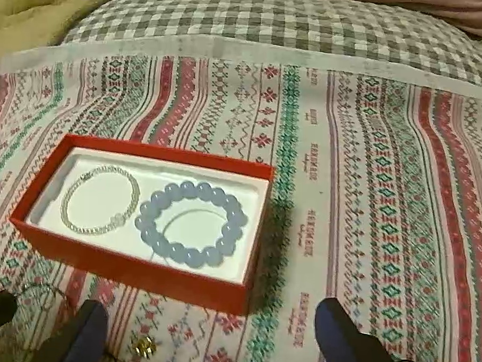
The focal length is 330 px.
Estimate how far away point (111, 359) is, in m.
0.211
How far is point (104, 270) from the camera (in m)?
0.228
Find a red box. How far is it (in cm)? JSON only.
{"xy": [193, 288], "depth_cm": 20.1}
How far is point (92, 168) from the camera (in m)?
0.264
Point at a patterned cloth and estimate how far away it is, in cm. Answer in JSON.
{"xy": [280, 15], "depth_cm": 38.2}
